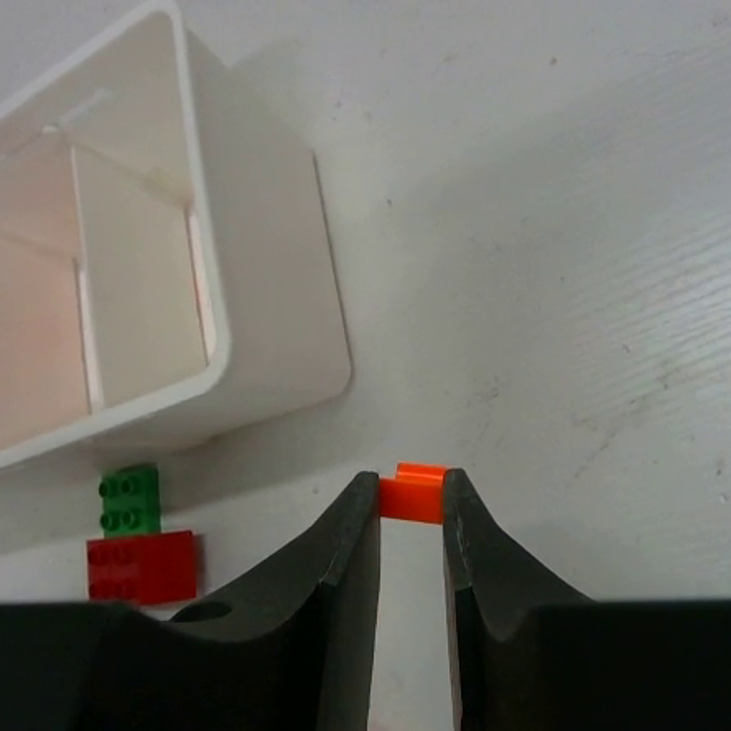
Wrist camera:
**How wide should I open the fingers to get around the red lego at [145, 568]?**
30 mm

**So how long's the red lego at [145, 568]?**
53 mm

